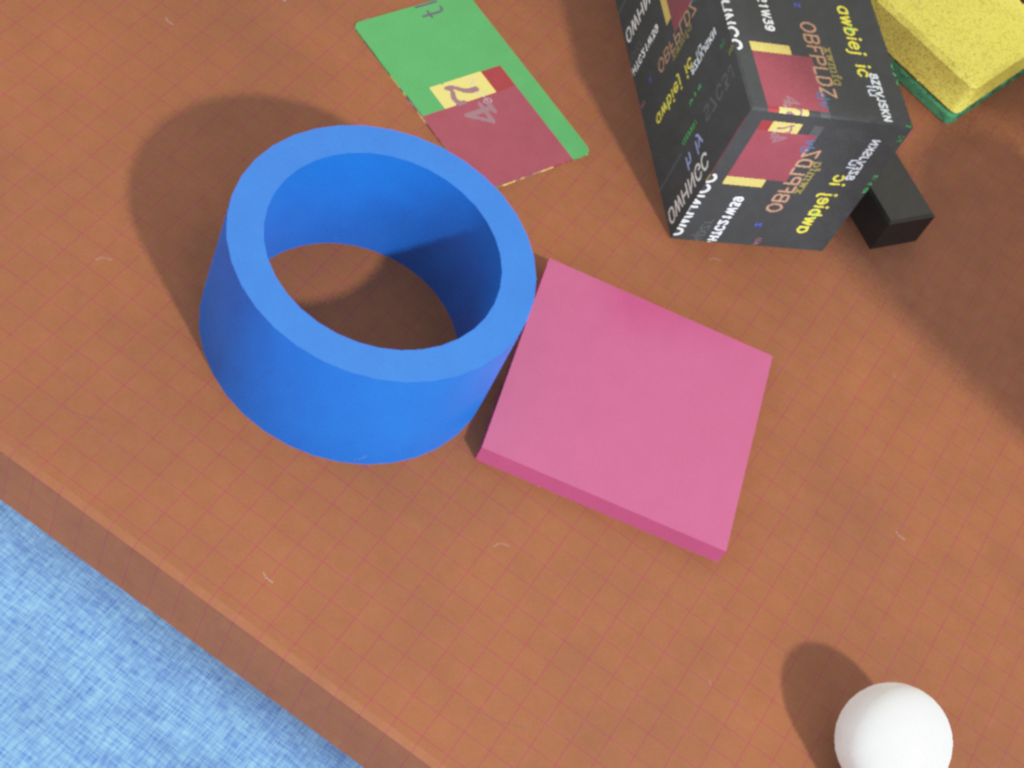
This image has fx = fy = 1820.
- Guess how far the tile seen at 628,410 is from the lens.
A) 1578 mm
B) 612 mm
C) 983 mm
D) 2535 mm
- B
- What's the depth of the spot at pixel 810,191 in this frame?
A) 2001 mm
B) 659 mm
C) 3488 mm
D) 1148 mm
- B
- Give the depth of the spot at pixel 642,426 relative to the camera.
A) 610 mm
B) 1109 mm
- A
